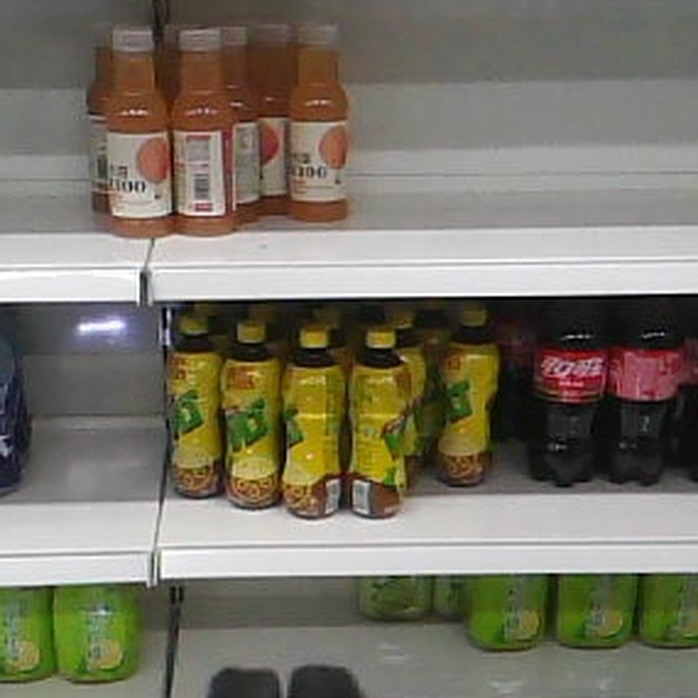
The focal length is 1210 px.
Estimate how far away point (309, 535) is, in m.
1.101
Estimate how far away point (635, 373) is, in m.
1.120
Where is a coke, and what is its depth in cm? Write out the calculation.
Location: (571, 334)
Opposite edges: (531, 388), (600, 395)
Apparent span = √((600 − 531)² + (395 − 388)²) = 69 px
Real span ≈ 6.3 cm
Distance = focal length × real span ÷ apparent span = 1210 × 6.3 ÷ 69 = 110.5 cm
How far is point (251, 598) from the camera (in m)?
1.417
